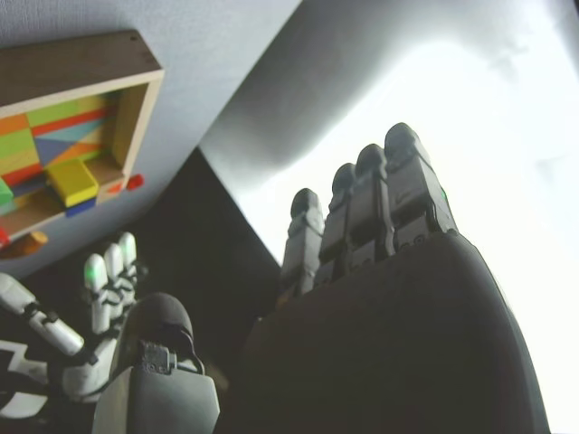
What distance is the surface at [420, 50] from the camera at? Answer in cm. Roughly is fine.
I'd estimate 39 cm.

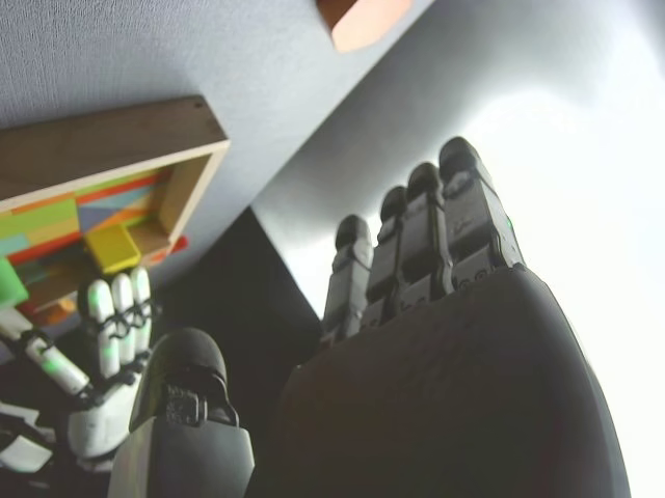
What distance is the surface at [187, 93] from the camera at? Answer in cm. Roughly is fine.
I'd estimate 18 cm.

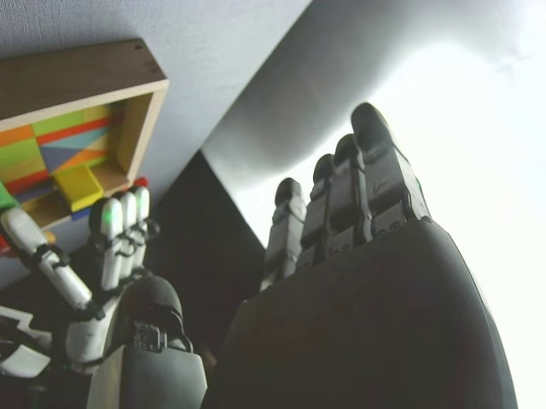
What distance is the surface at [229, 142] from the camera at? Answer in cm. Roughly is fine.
I'd estimate 62 cm.

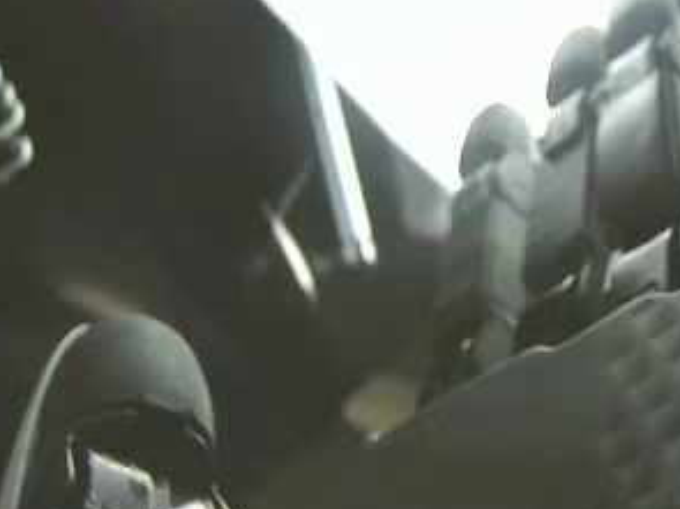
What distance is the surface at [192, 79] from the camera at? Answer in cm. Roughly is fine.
I'd estimate 90 cm.

